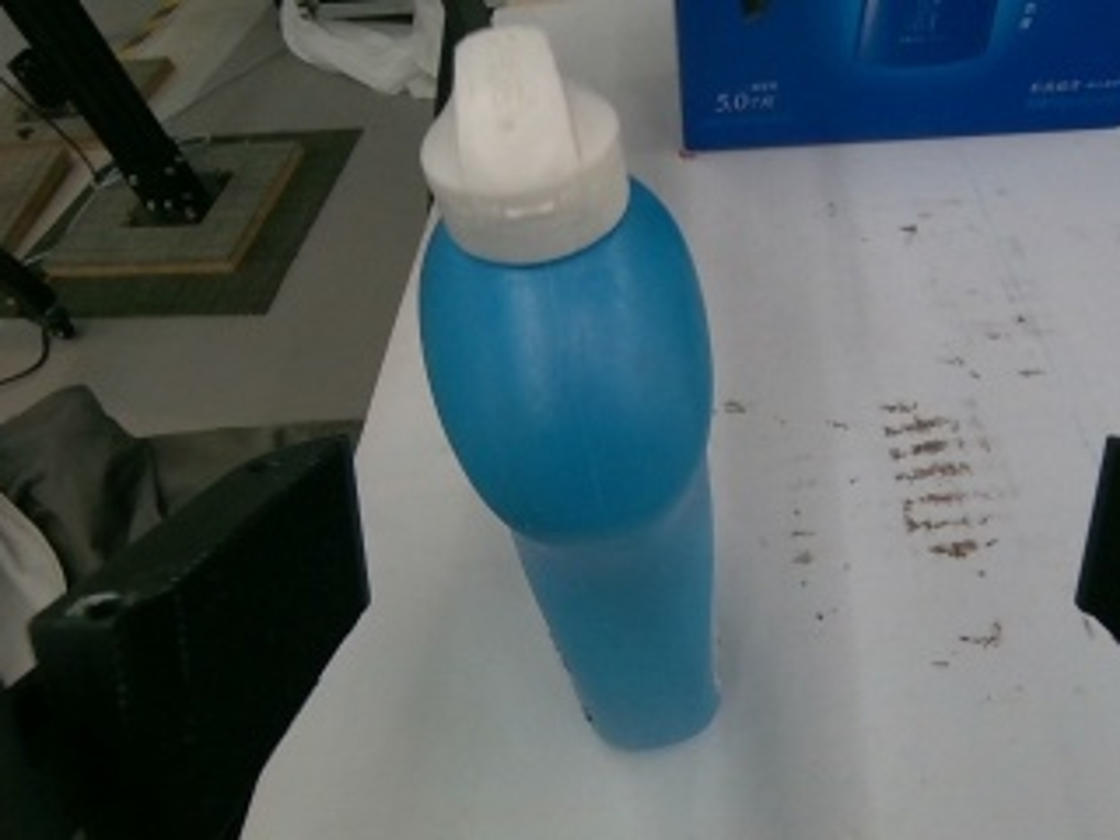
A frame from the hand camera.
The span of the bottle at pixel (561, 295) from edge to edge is 1.9 inches.
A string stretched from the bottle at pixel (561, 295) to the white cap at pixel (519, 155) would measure 0.9 inches.
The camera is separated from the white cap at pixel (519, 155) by 4.5 inches.
